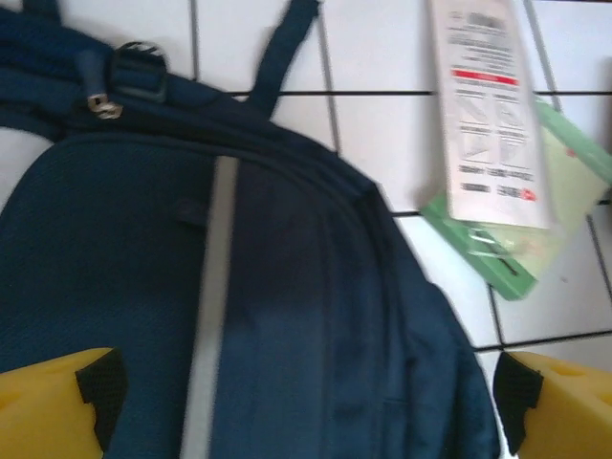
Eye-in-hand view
**Question:** Is the packet near x=488, y=105 still farther away than 11 cm along the line the tool tip is pointing?
**Answer:** Yes.

**Question:** how far to the student bag near x=239, y=316 from the fingertips
**Answer:** 7.5 cm.

**Question:** Sideways move to line up with the packet near x=488, y=105, please.
**Answer:** Right: 13.7 cm.

**Question:** In image space from the wrist cam, does the gripper go up or down toward the packet near x=488, y=105?
**Answer:** Up.

